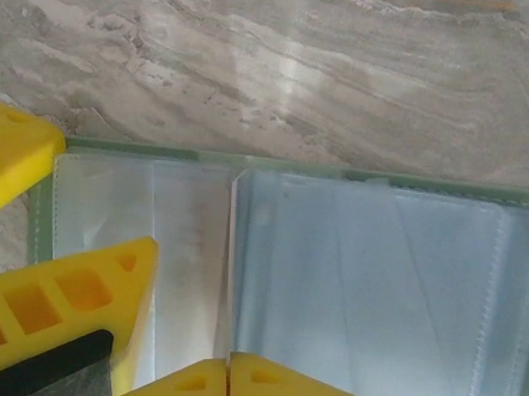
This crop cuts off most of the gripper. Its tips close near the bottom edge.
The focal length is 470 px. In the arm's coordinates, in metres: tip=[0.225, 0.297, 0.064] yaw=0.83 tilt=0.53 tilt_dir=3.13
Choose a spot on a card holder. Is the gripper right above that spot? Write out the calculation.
Card holder: at (395, 294)
Where the gripper would land: (283, 315)
Offset right in the picture ≈ 0.031 m
Offset up in the picture ≈ 0.008 m
Picture right, in the arm's axes = (cos(yaw), sin(yaw)) = (cos(0.83), sin(0.83)) = (0.675, 0.738)
Picture up, in the arm's axes = (-sin(yaw), cos(yaw)) = (-0.738, 0.675)
Move = offset right * picture right + offset up * picture up = 0.031 * (0.675, 0.738) + 0.008 * (-0.738, 0.675) = (0.015, 0.028) m
New position = tip + move = (0.225, 0.297) + (0.015, 0.028) = (0.240, 0.325) m
Distance to move = sqrt(0.015^2 + 0.028^2) = 0.032 m
Lined up (within 0.02 m)? 0.032 >= 0.02, so no
